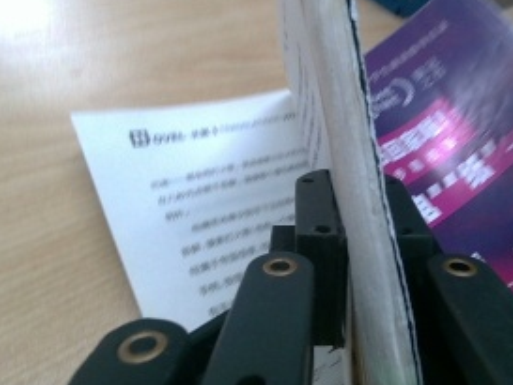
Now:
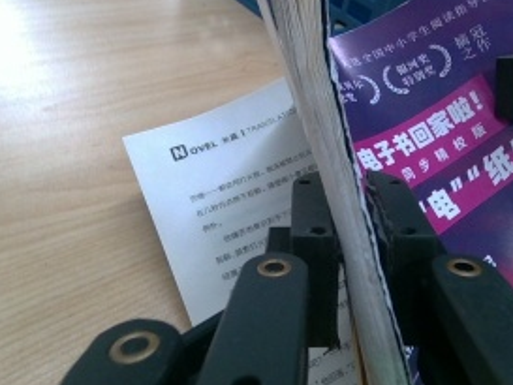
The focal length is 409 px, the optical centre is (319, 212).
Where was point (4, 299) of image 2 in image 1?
out of view
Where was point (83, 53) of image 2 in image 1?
out of view
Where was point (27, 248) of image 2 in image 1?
out of view
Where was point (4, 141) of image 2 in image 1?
out of view
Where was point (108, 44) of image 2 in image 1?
out of view
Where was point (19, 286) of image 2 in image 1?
out of view
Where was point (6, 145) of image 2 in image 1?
out of view
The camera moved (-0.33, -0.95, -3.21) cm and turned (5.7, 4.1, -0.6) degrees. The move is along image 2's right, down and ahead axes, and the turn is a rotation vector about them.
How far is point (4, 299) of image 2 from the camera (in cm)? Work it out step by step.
In image 1: out of view, so can't triangulate
Depth ≈ 14.0 cm
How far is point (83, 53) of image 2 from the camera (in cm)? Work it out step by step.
In image 1: out of view, so can't triangulate
Depth ≈ 25.0 cm
